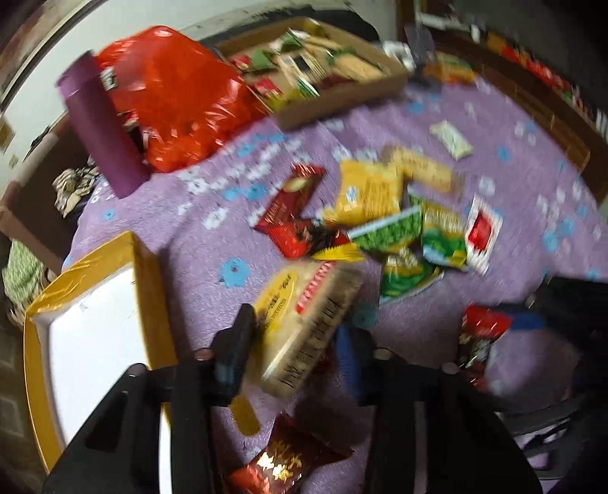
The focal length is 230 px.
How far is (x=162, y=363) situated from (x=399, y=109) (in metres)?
0.370

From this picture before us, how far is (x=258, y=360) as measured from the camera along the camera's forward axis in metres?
0.101

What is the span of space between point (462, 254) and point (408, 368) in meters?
0.108

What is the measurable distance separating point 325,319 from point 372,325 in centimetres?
5.9

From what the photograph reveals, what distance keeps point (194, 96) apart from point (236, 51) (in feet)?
0.744

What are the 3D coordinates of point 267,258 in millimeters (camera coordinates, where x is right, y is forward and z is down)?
(-20, 180, 7)

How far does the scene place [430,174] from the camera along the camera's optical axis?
18.6 centimetres

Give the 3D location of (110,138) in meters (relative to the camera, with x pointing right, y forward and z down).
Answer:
(-0.229, 0.203, -0.140)

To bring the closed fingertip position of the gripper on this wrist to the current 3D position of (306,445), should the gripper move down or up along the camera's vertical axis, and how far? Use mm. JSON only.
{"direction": "down", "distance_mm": 68}

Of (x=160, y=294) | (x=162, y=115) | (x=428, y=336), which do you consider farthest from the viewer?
(x=162, y=115)

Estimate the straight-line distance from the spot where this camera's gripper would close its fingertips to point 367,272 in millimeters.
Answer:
64

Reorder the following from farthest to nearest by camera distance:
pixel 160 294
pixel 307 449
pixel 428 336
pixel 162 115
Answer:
pixel 162 115, pixel 160 294, pixel 428 336, pixel 307 449

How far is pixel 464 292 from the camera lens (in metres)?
0.138

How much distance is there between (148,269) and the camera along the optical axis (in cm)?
16.4

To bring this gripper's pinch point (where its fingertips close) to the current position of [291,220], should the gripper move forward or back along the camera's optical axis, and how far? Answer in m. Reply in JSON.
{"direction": "forward", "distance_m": 0.052}

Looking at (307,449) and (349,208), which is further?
(349,208)

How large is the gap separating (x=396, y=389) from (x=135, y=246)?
0.196m

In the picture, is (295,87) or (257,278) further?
(295,87)

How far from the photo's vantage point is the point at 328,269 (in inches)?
4.36

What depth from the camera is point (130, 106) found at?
0.695ft

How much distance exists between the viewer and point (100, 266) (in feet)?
0.565

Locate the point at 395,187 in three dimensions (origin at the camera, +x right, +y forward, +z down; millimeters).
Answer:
(76, 159, -46)

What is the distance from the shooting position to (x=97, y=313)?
0.561 ft

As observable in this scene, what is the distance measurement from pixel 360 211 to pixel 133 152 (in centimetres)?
29.5

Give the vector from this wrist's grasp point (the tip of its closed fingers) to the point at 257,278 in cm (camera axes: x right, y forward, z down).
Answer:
(-2.6, 4.2, -1.3)

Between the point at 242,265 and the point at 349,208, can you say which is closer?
the point at 349,208

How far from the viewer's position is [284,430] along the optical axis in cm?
10.3
